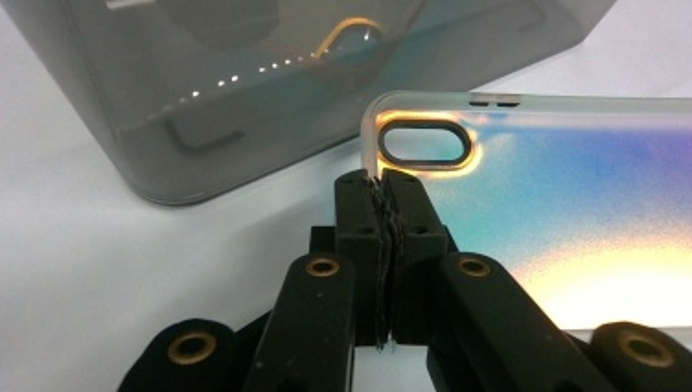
The depth of the grey box near column 221, row 81 is 9 cm.
The case near column 591, row 210 lies at roughly 10 cm from the camera.
From the lens, the spot at pixel column 394, row 142 is about 11 cm away.
Looking through the camera, the spot at pixel column 674, row 109 is about 12 cm away.
The spot at pixel column 497, row 100 lies at roughly 11 cm from the camera.
The spot at pixel column 43, row 324 is at a depth of 11 cm.
The distance between the lens and the spot at pixel column 672, row 85 is 20 cm.
